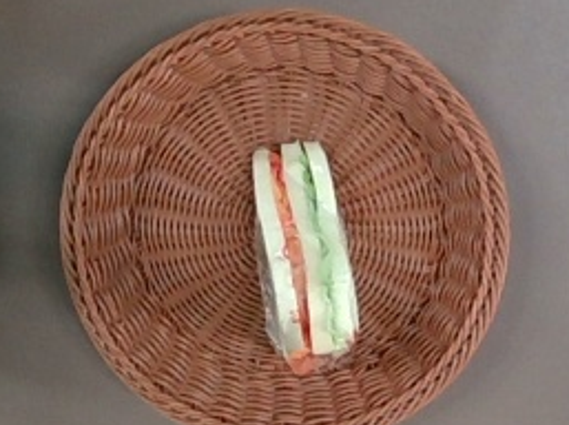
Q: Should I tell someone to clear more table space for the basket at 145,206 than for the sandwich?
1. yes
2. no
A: 1.
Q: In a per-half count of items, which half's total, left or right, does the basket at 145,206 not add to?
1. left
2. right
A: 2.
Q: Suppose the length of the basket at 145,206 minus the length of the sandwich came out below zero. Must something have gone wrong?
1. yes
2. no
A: 1.
